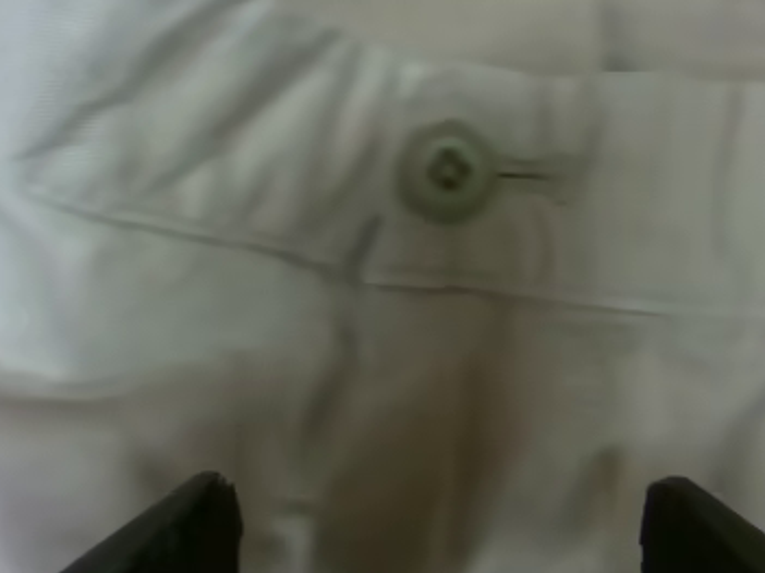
Compute the left/right, up/down and forward/back components of the move to the waistband button at (445,173), in the hand frame. Answer in meters.
Answer:
0.001 m to the right / 0.033 m up / 0.047 m forward.
